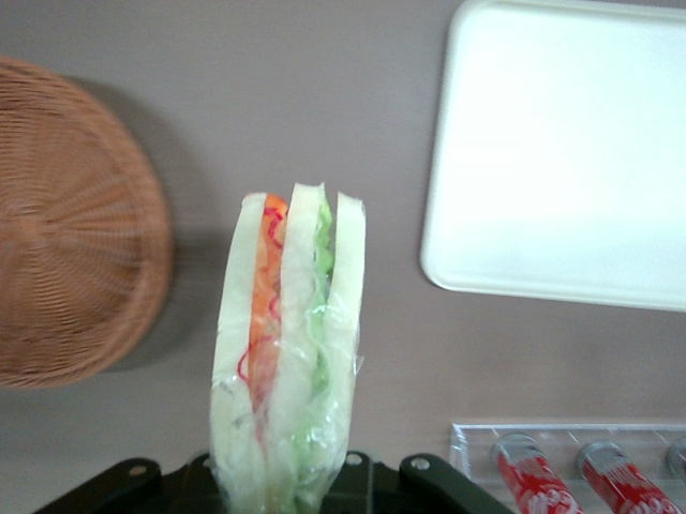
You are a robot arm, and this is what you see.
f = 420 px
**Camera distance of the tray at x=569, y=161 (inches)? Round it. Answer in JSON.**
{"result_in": 15}

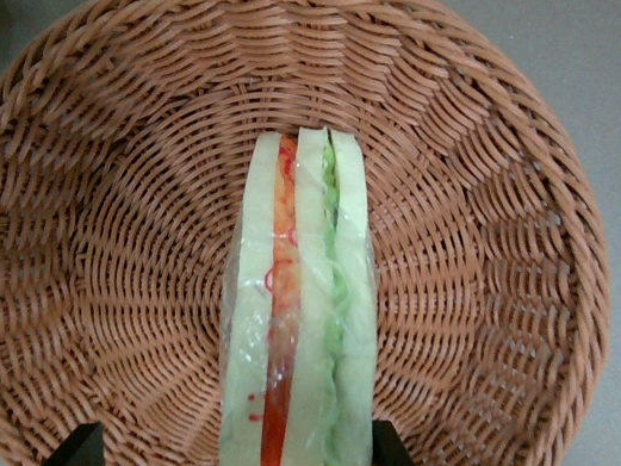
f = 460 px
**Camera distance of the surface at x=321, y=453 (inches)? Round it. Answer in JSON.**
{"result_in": 5}

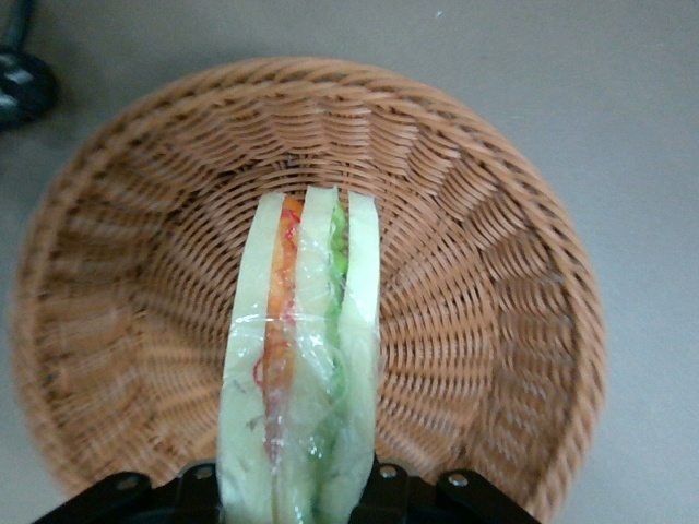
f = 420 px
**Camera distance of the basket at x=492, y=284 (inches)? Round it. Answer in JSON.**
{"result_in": 9}

